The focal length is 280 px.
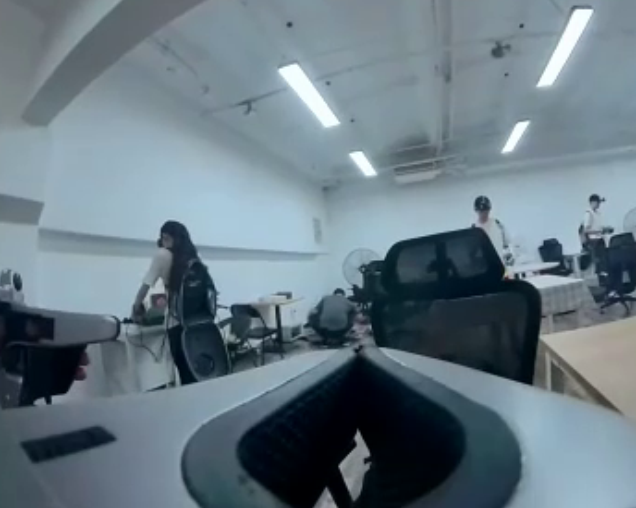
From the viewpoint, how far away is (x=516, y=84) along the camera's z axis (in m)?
3.216

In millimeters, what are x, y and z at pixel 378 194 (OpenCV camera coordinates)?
(1271, -1253, 5752)

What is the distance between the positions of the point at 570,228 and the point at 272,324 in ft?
19.219

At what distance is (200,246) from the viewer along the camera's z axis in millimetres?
3274

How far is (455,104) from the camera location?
3.903 m

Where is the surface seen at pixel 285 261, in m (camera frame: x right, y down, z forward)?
(-0.586, 0.138, 5.093)

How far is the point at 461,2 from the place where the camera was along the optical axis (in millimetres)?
1943

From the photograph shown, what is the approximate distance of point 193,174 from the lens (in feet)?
10.358

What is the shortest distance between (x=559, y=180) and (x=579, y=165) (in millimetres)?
587

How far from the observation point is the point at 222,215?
142.38 inches

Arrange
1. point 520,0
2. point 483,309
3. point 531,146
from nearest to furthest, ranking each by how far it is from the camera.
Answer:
1. point 483,309
2. point 520,0
3. point 531,146

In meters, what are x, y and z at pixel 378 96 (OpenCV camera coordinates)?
(0.837, -2.279, 3.590)

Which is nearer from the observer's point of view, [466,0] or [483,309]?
[483,309]

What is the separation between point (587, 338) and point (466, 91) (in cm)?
425.2

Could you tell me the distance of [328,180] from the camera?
6010 mm

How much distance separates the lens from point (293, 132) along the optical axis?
14.154 feet

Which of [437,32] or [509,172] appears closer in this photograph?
[437,32]

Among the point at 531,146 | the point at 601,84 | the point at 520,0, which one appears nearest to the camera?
the point at 520,0

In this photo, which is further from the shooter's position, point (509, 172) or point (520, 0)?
point (509, 172)

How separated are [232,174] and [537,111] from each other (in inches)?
220.17

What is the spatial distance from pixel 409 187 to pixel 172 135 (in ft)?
14.534

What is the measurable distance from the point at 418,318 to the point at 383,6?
288.1 cm

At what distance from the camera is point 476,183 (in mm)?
4952
